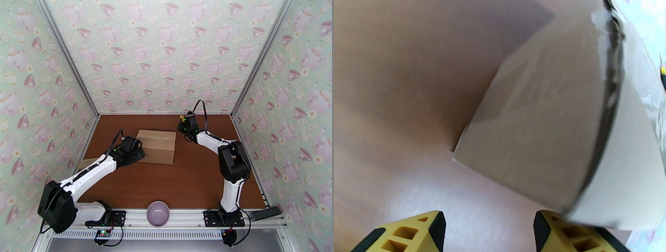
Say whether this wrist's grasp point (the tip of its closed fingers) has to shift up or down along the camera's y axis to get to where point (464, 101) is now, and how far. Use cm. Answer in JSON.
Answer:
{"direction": "up", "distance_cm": 8.1}

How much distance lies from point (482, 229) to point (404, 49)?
9.77 inches

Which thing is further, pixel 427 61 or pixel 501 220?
pixel 501 220

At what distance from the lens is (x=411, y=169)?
17.7cm

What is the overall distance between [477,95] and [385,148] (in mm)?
123

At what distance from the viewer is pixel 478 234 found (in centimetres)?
20.2

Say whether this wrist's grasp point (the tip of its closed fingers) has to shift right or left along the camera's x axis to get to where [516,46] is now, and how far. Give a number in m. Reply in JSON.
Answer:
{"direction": "right", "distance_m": 0.032}

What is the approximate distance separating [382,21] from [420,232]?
0.24 metres

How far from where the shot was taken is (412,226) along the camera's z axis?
2.64 inches

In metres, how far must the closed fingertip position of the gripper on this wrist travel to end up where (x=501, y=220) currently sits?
0.14

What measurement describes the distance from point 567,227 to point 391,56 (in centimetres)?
22.7

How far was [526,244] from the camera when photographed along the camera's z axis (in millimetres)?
227

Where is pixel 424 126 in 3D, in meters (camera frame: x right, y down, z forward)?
(-0.073, -0.005, 0.182)

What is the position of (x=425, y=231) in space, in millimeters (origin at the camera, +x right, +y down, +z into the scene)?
(-30, 45, 64)

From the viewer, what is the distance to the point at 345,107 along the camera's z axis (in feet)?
0.48

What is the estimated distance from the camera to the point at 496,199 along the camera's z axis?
0.21 meters

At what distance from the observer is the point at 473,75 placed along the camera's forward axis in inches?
7.86

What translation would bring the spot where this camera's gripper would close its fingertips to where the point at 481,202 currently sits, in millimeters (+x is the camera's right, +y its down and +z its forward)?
(-15, 40, 113)

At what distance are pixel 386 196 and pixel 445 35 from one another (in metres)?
0.21

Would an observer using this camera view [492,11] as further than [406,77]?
Yes

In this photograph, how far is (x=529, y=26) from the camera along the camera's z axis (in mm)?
228

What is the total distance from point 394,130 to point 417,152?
0.04 m

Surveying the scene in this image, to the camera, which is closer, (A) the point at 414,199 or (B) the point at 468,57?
(A) the point at 414,199

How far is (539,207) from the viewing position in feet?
0.76

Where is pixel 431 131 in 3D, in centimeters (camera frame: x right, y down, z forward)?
(-6.5, 0.1, 18.5)
